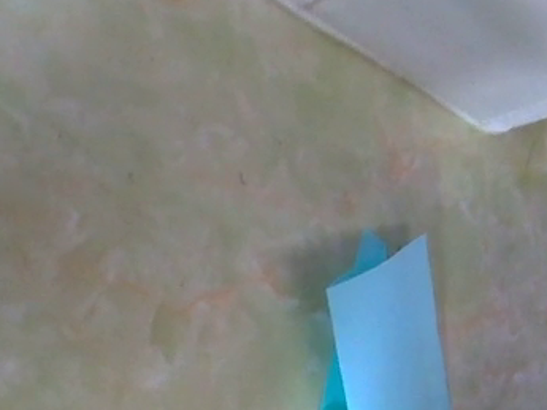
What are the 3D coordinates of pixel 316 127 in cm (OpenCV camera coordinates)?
(1.9, -3.6, 29.7)

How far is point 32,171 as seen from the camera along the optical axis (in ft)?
0.634

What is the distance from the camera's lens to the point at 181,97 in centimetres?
24.3

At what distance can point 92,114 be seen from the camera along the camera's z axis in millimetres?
213

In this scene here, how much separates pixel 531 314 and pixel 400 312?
0.166 metres

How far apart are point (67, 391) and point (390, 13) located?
219mm

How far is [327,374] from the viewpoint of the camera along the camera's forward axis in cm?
27.0

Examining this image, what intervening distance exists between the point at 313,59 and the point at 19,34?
0.146 metres

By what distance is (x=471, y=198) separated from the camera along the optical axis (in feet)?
1.270

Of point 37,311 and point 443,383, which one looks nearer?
point 37,311

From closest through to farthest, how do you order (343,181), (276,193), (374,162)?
(276,193)
(343,181)
(374,162)

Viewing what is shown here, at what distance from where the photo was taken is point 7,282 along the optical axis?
7.09 inches

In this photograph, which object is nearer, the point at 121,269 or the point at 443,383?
the point at 121,269

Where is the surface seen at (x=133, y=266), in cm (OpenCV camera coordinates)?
(-4.9, 2.2, 21.3)

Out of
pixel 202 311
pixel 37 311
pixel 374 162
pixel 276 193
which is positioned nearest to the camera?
pixel 37 311

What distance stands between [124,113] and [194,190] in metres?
0.039

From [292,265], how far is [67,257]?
104 mm

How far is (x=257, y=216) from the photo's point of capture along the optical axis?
0.850 feet

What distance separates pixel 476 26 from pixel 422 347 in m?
0.153

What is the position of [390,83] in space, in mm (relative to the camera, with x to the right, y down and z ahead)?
(62, -65, 348)

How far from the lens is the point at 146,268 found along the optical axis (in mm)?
216

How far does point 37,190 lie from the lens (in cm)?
19.3

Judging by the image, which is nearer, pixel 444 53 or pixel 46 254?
pixel 46 254
